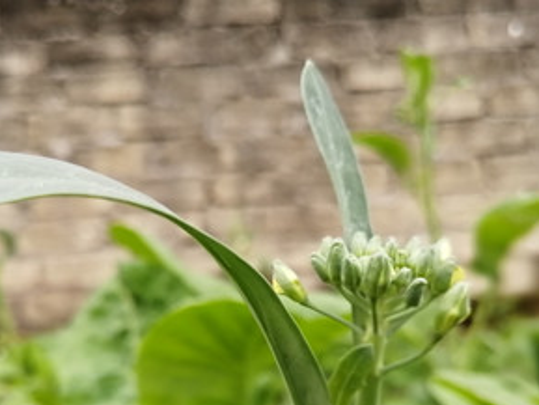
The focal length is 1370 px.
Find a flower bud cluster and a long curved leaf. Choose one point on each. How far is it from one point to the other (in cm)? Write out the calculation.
Flower bud cluster: pixel (386, 271), depth ≈ 26.7 cm
Long curved leaf: pixel (81, 181), depth ≈ 24.3 cm
Gap across the image ≈ 5.9 cm
Depth gap = 26.7 − 24.3 = 2.4 cm
Straight-line distance = √(gap across the image² + depth gap²) = √(5.9² + 2.4²) = 6.4 cm
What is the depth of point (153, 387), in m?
0.367
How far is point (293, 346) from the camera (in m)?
0.264
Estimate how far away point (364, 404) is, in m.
0.281
